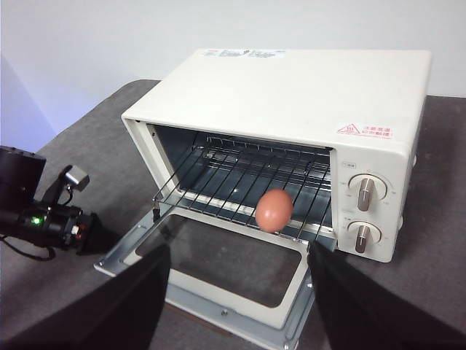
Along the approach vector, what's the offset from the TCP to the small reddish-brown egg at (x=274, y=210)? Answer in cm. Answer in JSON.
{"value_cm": 26.1}
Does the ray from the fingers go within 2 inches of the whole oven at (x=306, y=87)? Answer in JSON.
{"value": false}
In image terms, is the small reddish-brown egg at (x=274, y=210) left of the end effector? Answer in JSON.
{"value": false}
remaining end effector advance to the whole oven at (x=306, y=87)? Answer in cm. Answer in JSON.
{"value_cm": 31.0}
